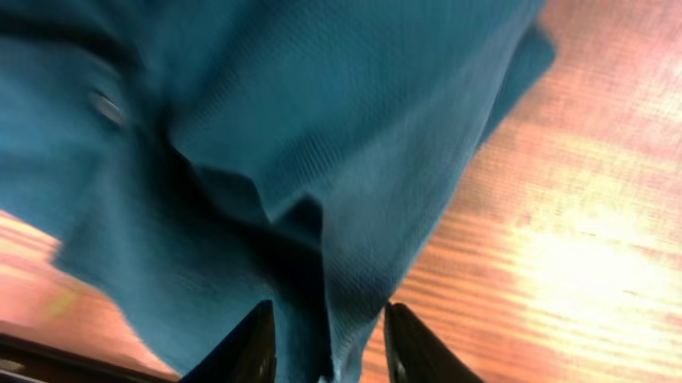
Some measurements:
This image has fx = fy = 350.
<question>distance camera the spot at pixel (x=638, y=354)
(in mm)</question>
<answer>187 millimeters</answer>
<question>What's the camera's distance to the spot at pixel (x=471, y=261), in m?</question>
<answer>0.175 meters</answer>
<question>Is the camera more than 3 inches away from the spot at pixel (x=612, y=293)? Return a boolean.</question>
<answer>true</answer>
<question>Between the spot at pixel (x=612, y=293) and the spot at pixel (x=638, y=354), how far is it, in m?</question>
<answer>0.050 meters</answer>
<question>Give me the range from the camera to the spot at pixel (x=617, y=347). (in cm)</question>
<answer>18.7 centimeters</answer>
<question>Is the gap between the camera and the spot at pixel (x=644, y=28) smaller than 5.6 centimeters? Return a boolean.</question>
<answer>false</answer>
